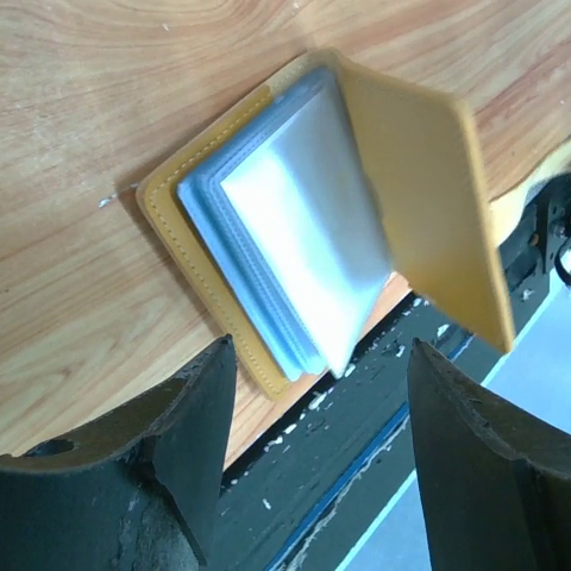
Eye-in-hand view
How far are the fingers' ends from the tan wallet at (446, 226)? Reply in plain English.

About 5.7 cm from the tan wallet at (446, 226).

